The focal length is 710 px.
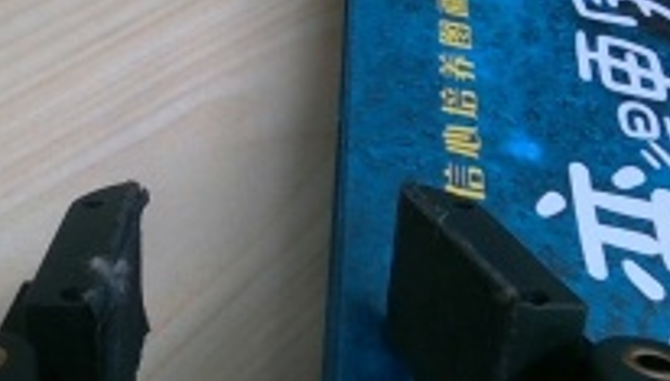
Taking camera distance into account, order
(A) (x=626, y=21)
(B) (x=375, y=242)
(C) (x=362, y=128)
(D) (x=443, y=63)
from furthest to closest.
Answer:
(A) (x=626, y=21)
(D) (x=443, y=63)
(C) (x=362, y=128)
(B) (x=375, y=242)

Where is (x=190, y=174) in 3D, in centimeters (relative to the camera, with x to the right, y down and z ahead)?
(-3.3, -0.4, 15.9)

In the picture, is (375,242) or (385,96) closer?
(375,242)

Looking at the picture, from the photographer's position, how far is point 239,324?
0.144 meters

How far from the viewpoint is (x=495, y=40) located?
163 millimetres

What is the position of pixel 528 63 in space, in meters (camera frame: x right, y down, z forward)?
(0.040, -0.027, 0.160)

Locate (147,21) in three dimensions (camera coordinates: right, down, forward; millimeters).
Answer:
(-49, -44, 179)

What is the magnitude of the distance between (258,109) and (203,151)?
0.020 m

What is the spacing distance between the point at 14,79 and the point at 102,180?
0.035 m

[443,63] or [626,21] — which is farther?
[626,21]

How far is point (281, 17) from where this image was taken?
193 mm

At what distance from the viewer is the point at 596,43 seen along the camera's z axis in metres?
0.171

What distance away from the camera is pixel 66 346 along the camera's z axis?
0.225 ft

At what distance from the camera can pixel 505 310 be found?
0.074m

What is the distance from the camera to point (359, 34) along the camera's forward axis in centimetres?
15.5

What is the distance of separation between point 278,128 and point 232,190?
0.022 metres

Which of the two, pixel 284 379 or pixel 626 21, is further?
pixel 626 21

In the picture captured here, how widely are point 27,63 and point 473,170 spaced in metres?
0.105

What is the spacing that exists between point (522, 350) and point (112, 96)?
0.120 meters

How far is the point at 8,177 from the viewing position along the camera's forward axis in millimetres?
144

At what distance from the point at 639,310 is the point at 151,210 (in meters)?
0.093

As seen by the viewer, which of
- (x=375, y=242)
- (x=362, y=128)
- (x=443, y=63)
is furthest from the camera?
(x=443, y=63)

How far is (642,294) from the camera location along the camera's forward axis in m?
0.118
